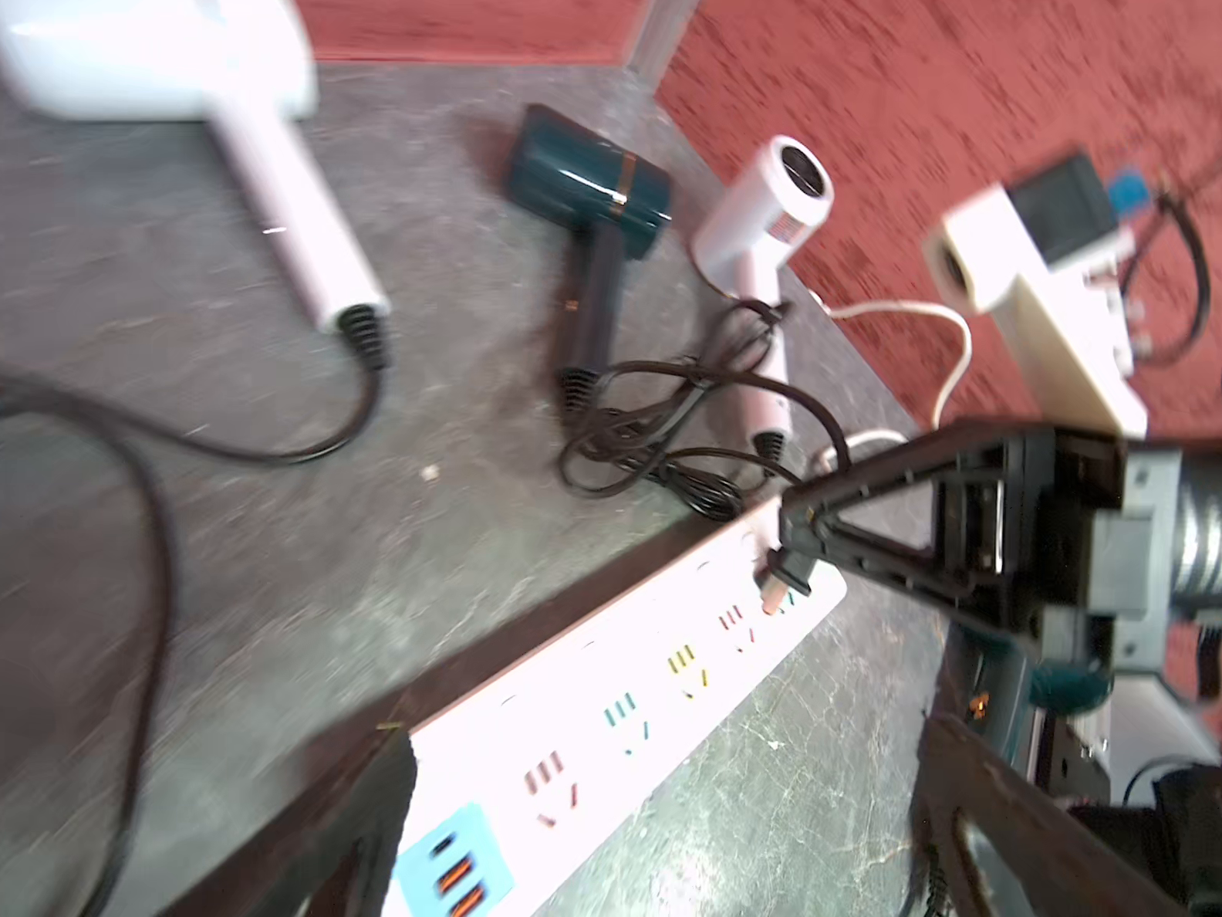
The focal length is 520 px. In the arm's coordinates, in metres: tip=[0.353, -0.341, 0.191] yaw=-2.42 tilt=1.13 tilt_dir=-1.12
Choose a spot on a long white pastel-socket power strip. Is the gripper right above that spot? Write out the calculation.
Long white pastel-socket power strip: pixel (545, 757)
Where the gripper would land: (480, 785)
Offset right in the image ≈ 0.025 m
Offset up in the image ≈ 0.010 m
Image right, in the arm's axes = (cos(yaw), sin(yaw)) = (cos(-2.42), sin(-2.42)) = (-0.751, -0.661)
Image up, in the arm's axes = (-sin(yaw), cos(yaw)) = (0.661, -0.751)
Move = offset right · image right + offset up · image up = 0.025 · (-0.751, -0.661) + 0.010 · (0.661, -0.751) = (-0.012, -0.024) m
Target = tip + move = (0.353, -0.341) + (-0.012, -0.024) = (0.341, -0.365) m
Distance to move = √((-0.012)² + (-0.024)²) = 0.027 m
Lined up (within 0.02 m)? 0.027 ≥ 0.02, so no
